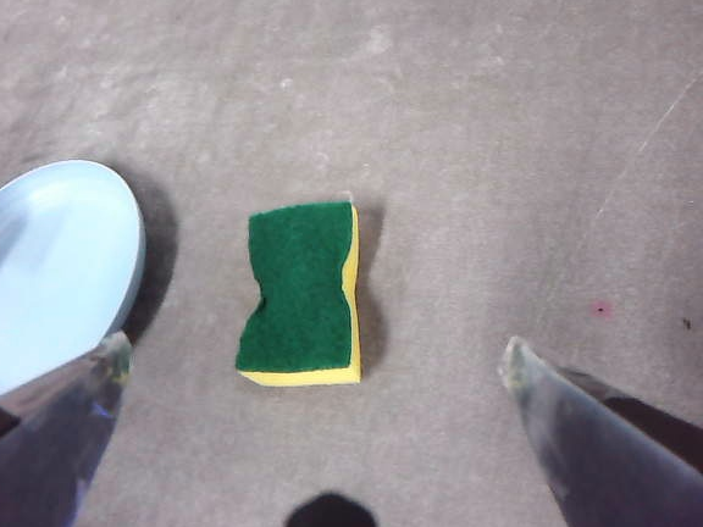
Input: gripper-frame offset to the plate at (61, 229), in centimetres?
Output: left: 20.3 centimetres, down: 7.1 centimetres, forward: 29.3 centimetres
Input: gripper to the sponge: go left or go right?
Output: left
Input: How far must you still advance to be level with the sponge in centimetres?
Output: 13.9 centimetres
